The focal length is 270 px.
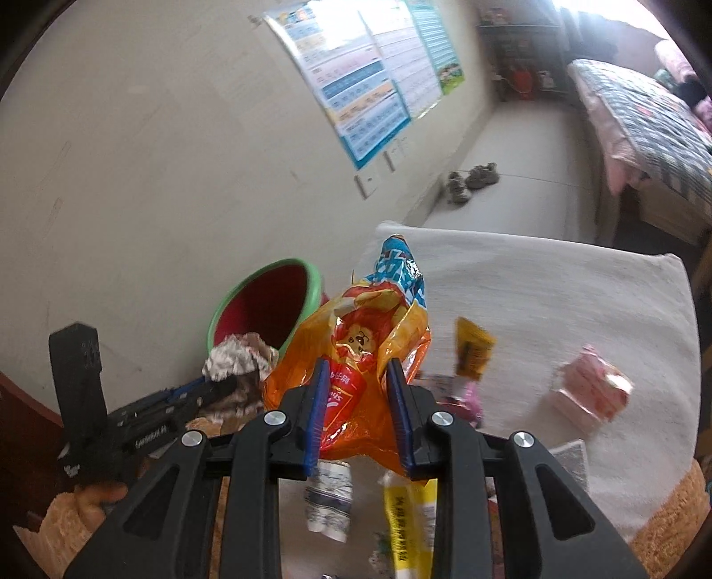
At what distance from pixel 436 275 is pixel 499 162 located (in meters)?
1.211

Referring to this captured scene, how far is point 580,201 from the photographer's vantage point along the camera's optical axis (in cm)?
79.7

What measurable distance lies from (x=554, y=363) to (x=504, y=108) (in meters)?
2.211

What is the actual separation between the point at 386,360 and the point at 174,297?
0.554 metres

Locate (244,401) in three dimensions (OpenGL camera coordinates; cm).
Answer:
(-9.5, -8.5, -20.7)

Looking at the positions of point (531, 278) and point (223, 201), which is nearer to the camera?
point (531, 278)

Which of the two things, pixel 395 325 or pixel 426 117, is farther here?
pixel 426 117

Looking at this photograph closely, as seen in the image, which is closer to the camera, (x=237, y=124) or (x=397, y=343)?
(x=397, y=343)

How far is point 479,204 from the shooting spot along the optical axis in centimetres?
103.5

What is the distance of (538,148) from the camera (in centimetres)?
109.3

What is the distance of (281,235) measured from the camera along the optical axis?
659 mm

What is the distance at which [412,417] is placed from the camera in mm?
75

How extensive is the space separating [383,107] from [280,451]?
39.91 inches

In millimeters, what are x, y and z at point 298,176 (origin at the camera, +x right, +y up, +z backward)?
(-148, 319, -641)

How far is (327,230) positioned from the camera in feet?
2.510

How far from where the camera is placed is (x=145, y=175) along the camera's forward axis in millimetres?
372

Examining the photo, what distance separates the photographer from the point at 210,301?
563 mm

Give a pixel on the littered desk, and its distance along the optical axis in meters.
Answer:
(534, 288), 0.284 meters

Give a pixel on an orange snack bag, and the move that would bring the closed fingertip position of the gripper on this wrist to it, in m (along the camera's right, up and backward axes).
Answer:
(356, 357), offset (-0.001, 0.011, 0.006)
